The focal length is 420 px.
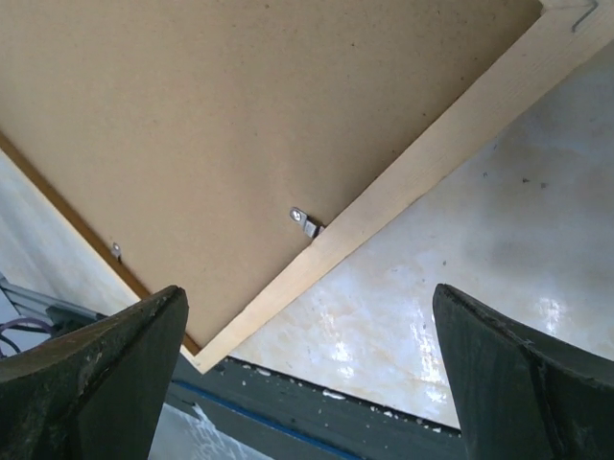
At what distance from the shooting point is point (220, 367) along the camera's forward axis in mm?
348

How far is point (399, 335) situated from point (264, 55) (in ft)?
0.46

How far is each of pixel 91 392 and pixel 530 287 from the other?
0.14 meters

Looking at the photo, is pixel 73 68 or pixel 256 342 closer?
pixel 73 68

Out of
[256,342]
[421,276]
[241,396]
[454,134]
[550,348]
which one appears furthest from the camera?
[241,396]

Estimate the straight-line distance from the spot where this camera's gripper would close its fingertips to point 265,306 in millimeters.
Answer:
104

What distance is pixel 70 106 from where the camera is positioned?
271 mm

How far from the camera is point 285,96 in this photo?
0.547ft

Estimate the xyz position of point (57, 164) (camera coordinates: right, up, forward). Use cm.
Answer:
(-19.3, 5.1, 32.5)

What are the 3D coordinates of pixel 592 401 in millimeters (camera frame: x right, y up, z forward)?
(44, -26, 61)

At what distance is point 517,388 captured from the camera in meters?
0.09

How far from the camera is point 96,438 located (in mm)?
87

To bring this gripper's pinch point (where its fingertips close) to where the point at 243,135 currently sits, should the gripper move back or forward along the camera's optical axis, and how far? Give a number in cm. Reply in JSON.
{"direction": "forward", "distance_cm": 4.3}

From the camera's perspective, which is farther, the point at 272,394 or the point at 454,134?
the point at 272,394

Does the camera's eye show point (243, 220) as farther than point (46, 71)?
No

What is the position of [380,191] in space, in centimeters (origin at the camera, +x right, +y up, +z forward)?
(2.9, 1.5, 16.3)

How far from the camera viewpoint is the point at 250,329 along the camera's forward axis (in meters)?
0.27

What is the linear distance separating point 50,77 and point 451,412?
30.8 centimetres

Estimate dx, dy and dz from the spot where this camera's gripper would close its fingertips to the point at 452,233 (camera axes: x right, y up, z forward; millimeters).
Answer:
(54, 20, 5)

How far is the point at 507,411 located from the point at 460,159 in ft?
0.26

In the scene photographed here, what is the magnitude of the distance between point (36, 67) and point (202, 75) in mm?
153

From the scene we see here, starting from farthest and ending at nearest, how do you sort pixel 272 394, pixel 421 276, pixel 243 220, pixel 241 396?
pixel 241 396, pixel 272 394, pixel 243 220, pixel 421 276

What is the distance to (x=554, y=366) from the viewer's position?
7.4 cm

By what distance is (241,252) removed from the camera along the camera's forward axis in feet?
0.78

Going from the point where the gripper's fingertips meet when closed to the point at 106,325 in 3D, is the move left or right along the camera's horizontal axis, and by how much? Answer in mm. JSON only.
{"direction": "left", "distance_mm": 49}

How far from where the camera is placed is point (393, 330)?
7.91 inches

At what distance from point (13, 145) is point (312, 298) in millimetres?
304
